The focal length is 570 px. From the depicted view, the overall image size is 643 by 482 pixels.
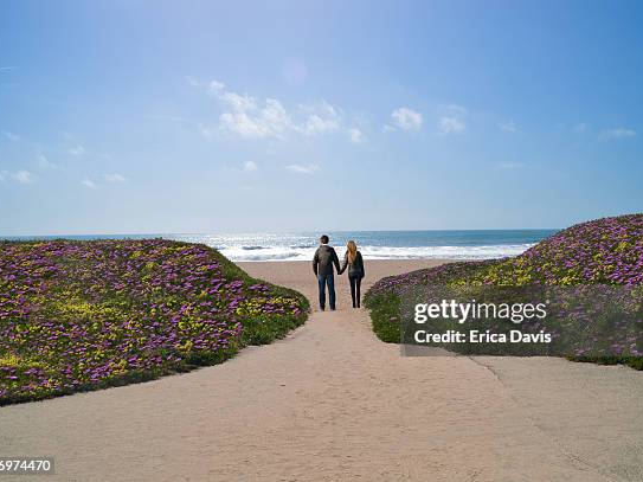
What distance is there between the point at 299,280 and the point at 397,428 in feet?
104

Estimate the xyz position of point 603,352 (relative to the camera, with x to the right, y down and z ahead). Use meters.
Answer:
(6.87, 2.71, 13.78)

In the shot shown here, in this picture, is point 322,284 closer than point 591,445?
No

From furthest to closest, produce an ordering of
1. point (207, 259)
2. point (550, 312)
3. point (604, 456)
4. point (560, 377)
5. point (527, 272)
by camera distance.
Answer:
point (207, 259), point (527, 272), point (550, 312), point (560, 377), point (604, 456)

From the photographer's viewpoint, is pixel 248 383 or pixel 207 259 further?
pixel 207 259

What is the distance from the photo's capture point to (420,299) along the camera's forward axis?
21198 mm

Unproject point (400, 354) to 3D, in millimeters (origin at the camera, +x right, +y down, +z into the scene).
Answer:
(2103, 3015, 15110)

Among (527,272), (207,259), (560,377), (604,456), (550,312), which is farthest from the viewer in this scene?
(207,259)

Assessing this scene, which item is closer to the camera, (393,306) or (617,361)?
(617,361)

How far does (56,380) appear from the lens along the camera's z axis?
1302cm

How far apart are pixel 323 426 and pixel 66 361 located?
8411mm

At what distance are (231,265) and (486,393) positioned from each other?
58.3 ft

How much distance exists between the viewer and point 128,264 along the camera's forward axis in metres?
26.7

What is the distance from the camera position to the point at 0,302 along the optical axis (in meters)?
21.7

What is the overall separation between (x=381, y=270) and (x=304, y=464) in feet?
130

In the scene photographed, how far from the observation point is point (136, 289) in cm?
2364

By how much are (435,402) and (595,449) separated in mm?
3141

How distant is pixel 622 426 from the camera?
895 cm

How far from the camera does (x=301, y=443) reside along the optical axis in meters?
8.61

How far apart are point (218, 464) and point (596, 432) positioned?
5705mm

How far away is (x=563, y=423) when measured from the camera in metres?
9.21

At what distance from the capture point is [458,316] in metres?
17.8

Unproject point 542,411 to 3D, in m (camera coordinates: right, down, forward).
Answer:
(3.86, 2.97, 9.87)
